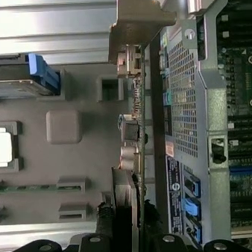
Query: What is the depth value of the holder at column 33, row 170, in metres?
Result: Around 0.385 m.
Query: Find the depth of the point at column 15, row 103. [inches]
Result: Somewhere near 14.9 in.
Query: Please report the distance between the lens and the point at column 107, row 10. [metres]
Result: Looks like 0.391 m.
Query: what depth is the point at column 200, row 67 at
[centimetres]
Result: Maybe 24.8 cm.
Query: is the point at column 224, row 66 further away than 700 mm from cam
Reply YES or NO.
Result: NO
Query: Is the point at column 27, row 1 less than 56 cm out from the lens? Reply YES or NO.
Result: YES
